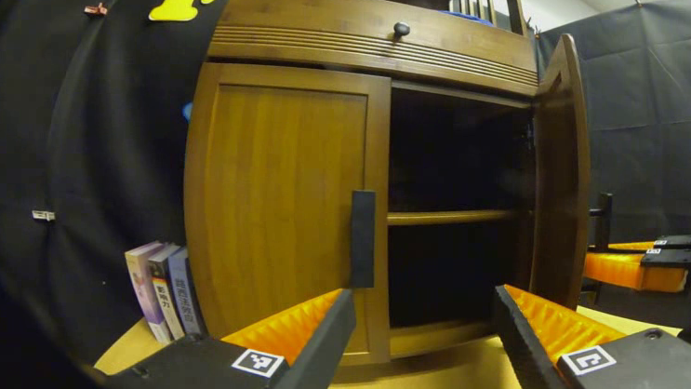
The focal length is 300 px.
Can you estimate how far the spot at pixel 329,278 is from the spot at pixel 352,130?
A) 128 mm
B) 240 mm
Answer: B) 240 mm
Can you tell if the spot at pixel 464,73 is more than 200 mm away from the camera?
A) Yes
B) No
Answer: A) Yes
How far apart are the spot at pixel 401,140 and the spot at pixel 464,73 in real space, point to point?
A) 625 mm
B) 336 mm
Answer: B) 336 mm
